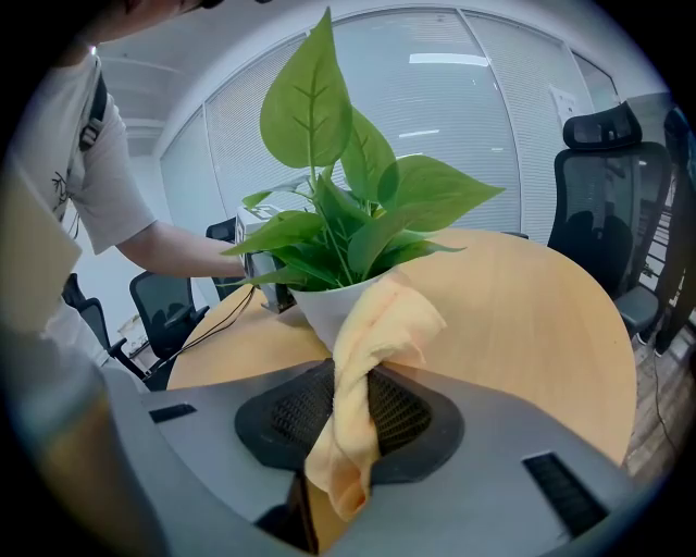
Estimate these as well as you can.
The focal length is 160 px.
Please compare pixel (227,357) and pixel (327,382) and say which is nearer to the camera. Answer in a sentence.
It looks like pixel (327,382) is nearer.
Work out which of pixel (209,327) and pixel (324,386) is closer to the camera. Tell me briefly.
Should be pixel (324,386).
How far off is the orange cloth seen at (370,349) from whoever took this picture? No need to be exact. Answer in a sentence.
It's roughly 4 in from the lens.
